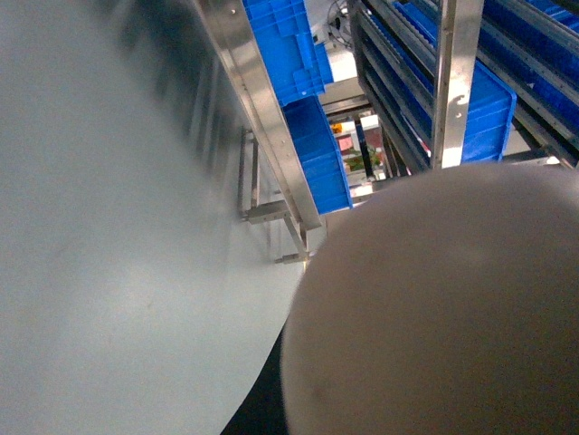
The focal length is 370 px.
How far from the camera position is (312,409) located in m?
0.08

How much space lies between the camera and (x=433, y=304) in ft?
0.24

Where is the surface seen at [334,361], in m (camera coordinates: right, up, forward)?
(0.008, -0.030, 0.079)

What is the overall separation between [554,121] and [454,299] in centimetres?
169.2

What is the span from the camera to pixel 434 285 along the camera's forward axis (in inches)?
2.93

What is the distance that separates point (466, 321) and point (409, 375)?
1.5 cm

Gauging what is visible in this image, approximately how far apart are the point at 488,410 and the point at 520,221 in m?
0.04

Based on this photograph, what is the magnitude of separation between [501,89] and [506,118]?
0.302 feet

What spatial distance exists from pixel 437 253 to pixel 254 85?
0.98m

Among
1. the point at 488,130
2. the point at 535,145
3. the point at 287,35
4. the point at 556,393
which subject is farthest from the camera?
the point at 535,145

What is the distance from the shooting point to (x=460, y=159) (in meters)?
1.24

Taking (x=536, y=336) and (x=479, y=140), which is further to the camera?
(x=479, y=140)

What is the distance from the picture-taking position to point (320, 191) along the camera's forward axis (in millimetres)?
1402

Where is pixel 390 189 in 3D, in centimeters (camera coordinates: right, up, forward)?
(2.4, 0.9, 9.6)

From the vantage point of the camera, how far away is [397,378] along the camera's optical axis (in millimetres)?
71

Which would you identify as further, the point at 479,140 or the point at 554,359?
the point at 479,140

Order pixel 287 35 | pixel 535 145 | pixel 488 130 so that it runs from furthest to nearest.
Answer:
1. pixel 535 145
2. pixel 488 130
3. pixel 287 35

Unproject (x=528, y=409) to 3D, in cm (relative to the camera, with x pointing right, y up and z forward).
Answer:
(4.1, -3.3, 6.3)

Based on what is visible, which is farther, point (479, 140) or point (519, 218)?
point (479, 140)

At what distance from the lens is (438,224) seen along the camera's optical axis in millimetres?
82

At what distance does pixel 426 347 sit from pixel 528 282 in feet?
0.08

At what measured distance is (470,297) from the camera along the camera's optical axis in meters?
0.07

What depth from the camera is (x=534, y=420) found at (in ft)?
0.21
